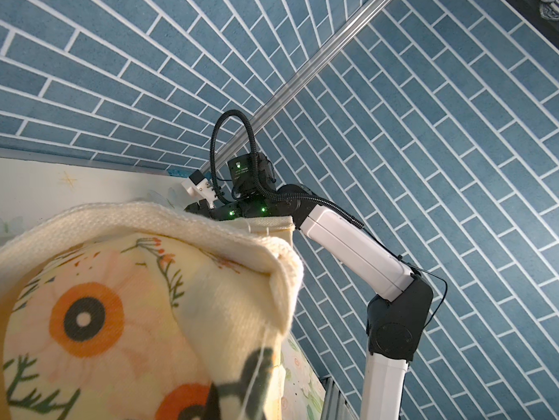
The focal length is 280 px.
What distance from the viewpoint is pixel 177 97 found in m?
0.56

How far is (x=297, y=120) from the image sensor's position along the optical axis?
842 millimetres

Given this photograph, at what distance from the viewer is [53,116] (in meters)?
0.39

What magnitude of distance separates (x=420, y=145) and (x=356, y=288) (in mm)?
386

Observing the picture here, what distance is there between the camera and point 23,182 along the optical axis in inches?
14.10

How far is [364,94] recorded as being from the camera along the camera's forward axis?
0.80 metres

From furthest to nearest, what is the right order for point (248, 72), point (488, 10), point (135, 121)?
point (488, 10), point (248, 72), point (135, 121)

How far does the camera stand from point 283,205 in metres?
0.45

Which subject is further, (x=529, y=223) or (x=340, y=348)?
(x=340, y=348)

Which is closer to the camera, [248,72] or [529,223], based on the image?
[248,72]

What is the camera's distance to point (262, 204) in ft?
1.54

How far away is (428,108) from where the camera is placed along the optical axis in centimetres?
76.5

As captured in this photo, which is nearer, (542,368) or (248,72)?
(248,72)

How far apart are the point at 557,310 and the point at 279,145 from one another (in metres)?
0.74

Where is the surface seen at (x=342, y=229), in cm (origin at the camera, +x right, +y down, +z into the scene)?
(9.3, 3.0, 45.4)

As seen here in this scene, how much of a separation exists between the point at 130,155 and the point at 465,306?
2.895 feet

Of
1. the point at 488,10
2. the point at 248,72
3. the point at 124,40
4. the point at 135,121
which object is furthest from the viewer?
the point at 488,10

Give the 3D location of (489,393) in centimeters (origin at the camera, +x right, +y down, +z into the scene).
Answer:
(50.1, 41.8, 76.3)

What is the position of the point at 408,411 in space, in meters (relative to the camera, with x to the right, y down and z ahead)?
(0.341, 0.511, 0.812)

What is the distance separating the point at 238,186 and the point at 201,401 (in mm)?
415

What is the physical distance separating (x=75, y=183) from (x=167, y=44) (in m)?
0.28

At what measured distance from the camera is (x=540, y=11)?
708mm

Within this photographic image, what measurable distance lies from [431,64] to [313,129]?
304mm
